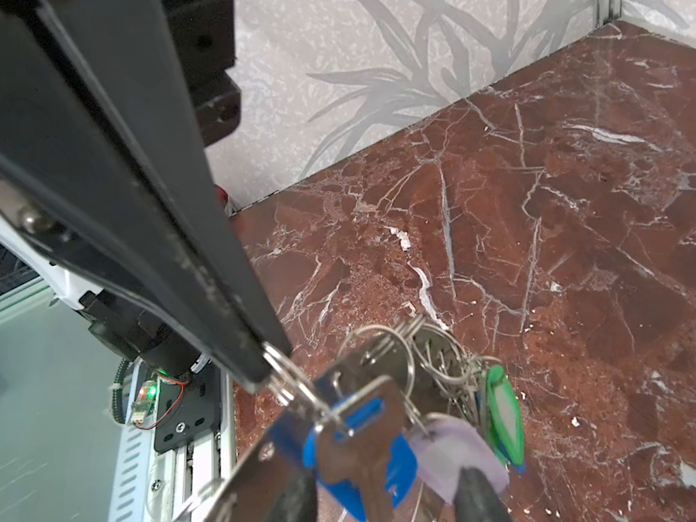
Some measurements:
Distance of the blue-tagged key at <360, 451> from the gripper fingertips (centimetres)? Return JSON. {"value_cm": 1.1}
